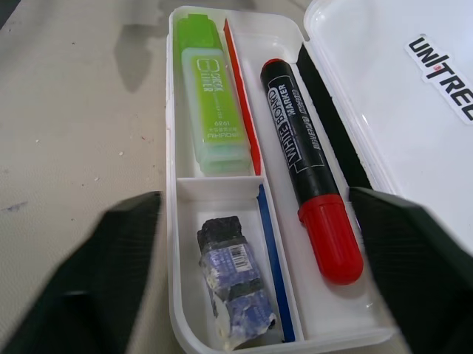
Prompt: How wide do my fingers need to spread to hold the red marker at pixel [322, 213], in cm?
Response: about 1.8 centimeters

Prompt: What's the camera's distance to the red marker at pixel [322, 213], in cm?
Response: about 12.1 centimeters

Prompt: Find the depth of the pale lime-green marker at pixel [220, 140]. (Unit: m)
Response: about 0.133 meters

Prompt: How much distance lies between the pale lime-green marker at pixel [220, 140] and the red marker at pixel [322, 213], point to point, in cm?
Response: about 5.5 centimeters

